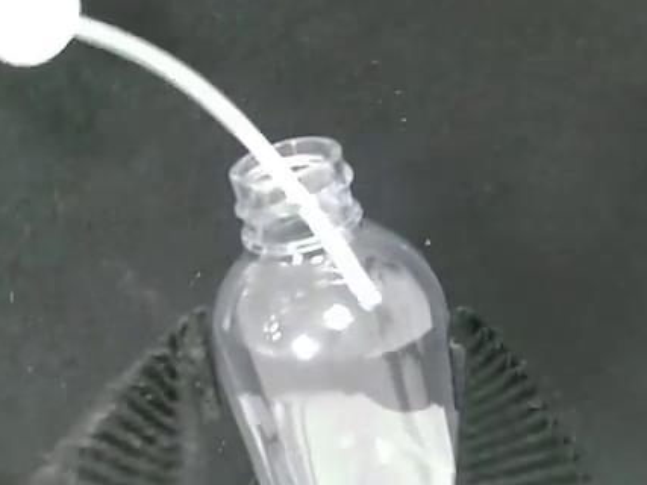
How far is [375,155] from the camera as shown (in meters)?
0.21

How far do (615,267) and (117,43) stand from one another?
17.7 cm

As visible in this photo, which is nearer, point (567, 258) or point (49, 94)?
point (49, 94)

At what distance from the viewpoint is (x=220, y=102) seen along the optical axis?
20.0 cm

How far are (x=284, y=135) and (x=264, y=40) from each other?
0.090 feet

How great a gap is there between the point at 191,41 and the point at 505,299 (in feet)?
0.43

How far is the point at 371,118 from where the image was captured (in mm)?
209

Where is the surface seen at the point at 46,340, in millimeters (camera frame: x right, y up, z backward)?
(-81, -29, -206)

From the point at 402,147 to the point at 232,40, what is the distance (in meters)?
0.06

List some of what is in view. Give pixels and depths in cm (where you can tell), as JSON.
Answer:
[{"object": "dip tube", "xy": [220, 106], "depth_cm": 20.0}, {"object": "clear bottle", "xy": [335, 422]}, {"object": "bench", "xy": [631, 118], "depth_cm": 22.6}]

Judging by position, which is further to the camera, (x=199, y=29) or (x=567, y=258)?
(x=567, y=258)

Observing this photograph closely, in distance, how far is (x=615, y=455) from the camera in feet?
0.84

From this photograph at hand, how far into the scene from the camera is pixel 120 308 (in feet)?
0.68

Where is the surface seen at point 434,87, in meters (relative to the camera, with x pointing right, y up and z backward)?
(0.034, 0.048, -0.211)

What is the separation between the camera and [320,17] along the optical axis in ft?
0.66

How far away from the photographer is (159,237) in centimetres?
20.5

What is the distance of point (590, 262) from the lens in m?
0.24
